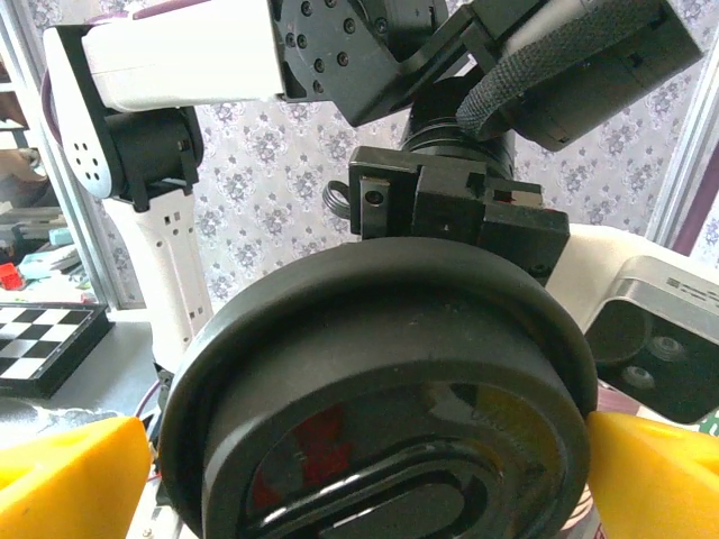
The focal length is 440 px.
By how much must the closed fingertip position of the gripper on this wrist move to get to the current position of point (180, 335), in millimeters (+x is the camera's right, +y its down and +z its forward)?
(-183, 30, 347)

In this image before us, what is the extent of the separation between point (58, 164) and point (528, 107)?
73.7cm

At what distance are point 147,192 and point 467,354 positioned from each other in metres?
0.363

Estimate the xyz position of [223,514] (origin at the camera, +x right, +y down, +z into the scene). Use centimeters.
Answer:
(-2.2, 4.0, 7.0)

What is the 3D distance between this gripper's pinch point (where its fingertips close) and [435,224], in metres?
0.066

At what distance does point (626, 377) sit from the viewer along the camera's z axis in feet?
0.471

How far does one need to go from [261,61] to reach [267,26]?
0.059ft

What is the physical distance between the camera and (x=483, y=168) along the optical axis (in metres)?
0.130

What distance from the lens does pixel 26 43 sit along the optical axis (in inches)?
23.83

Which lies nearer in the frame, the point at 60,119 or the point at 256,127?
the point at 60,119

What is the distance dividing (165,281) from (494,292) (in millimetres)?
393

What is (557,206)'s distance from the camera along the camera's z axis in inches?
30.61

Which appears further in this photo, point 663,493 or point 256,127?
point 256,127

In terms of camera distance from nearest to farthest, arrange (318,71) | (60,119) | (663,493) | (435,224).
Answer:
(663,493) → (435,224) → (318,71) → (60,119)

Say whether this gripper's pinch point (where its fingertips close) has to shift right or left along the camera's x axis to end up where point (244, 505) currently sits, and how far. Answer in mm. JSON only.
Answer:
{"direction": "left", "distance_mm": 20}

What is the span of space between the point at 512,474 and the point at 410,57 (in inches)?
6.49

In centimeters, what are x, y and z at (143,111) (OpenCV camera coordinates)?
(-17.3, -12.6, 34.6)

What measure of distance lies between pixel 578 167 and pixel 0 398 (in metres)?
0.962

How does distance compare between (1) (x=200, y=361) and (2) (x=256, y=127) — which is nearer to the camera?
(1) (x=200, y=361)

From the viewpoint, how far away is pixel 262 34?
217 mm

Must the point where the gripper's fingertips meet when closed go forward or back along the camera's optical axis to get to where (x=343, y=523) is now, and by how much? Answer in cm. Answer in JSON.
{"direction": "back", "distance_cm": 1.7}

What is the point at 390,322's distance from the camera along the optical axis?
0.069 metres

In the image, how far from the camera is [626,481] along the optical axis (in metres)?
0.079

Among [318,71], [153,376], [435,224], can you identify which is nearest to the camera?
[435,224]

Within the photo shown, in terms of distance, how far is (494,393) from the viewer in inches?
2.76

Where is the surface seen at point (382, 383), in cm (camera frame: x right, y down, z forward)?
(0.3, 1.7, 6.4)

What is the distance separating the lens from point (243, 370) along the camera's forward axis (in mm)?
73
